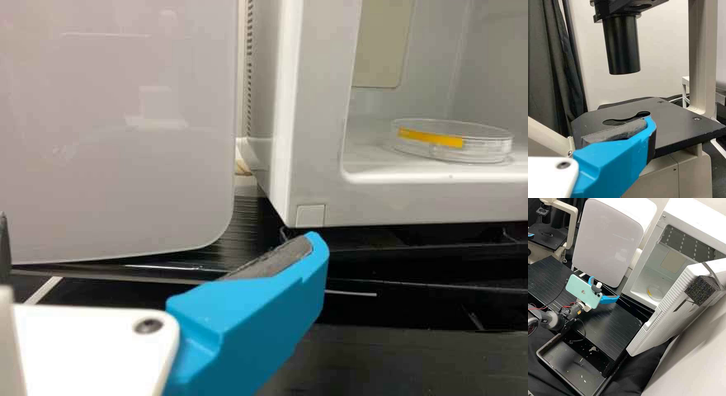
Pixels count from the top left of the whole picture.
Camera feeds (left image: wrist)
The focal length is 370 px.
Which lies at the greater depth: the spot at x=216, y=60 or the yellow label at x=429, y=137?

yellow label at x=429, y=137

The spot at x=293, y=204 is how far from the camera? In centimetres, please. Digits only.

22.7

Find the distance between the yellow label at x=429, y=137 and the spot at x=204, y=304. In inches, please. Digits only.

10.4

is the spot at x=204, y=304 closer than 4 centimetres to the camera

no

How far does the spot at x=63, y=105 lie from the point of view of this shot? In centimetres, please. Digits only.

21.9

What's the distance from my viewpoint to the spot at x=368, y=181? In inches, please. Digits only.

8.9

